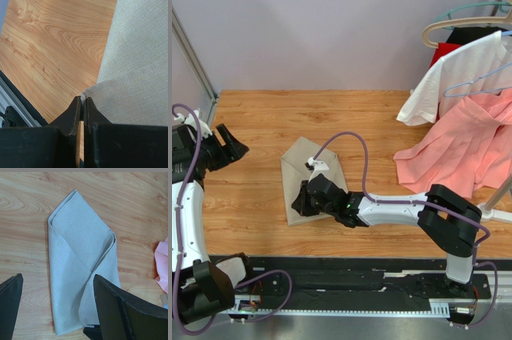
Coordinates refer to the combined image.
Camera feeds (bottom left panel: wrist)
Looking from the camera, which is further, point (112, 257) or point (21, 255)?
point (112, 257)

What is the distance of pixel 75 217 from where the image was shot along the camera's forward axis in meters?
0.422

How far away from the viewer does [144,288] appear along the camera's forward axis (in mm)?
585

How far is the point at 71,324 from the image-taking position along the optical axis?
407 mm

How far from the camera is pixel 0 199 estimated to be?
31.7cm

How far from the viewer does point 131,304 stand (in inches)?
3.40

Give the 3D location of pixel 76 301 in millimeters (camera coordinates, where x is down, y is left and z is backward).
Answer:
(115, 21, -417)

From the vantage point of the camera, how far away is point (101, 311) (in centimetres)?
12.6

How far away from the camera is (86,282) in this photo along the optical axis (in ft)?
1.442

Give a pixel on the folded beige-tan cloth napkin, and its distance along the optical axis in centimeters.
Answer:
(72, 252), 41.4 centimeters

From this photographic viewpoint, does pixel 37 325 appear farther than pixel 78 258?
No

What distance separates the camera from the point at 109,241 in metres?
0.492

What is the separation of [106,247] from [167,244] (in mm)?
258

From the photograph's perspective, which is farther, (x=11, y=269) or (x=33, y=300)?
(x=33, y=300)

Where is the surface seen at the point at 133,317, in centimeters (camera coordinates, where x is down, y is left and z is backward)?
(2.7, -2.1, -7.5)

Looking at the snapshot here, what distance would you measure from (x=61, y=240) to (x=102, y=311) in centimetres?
29.3

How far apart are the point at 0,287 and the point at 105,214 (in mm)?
428

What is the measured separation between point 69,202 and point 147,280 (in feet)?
1.256
